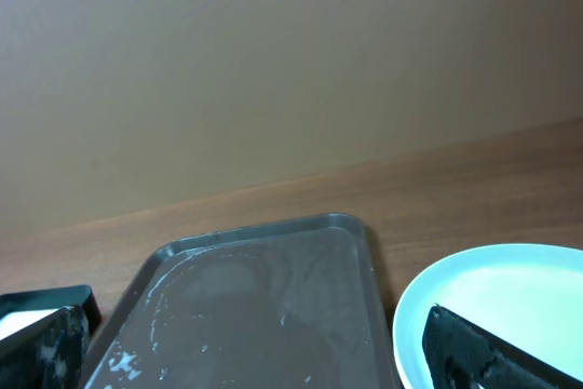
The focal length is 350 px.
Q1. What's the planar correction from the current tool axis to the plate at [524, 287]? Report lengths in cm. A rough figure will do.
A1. The in-plane displacement from the gripper axis to the plate at [524, 287] amounts to 21 centimeters right and 11 centimeters down.

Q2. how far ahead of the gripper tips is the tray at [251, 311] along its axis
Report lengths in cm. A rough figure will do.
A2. Approximately 21 centimeters.

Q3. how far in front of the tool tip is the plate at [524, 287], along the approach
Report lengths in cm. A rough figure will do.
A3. Still 15 centimeters.

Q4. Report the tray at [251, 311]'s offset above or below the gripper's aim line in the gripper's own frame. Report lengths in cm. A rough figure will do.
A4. In the gripper's own frame, the vertical correction needed to align with the tray at [251, 311] is 19 centimeters down.

